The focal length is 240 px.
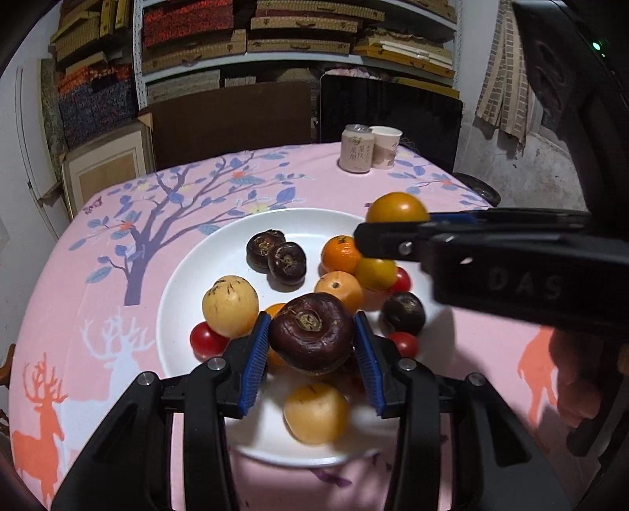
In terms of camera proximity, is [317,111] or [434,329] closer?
[434,329]

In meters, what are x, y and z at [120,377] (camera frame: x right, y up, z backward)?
(-0.177, -0.109, -0.151)

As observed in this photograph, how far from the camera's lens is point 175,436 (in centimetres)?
12.8

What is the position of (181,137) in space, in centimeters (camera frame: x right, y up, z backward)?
(-64.7, 61.0, -97.6)

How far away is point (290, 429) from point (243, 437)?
3.5cm

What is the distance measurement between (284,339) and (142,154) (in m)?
1.274

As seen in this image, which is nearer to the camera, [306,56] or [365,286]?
[365,286]

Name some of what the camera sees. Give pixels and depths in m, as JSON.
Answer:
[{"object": "dark purple-brown fruit", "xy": [310, 332], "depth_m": 0.109}, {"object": "white plate", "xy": [184, 283], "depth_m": 0.205}, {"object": "tomato", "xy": [397, 206], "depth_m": 0.117}]

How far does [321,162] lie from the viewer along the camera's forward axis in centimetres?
48.7

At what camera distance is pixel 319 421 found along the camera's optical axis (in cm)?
12.1

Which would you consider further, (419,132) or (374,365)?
(419,132)

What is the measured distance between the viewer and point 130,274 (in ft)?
0.789

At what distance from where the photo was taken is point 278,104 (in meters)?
1.040

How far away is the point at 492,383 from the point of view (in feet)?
0.527

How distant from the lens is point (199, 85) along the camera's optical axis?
0.890m

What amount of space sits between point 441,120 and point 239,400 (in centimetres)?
171.0

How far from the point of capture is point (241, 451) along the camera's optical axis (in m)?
0.104

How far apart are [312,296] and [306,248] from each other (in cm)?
15.5
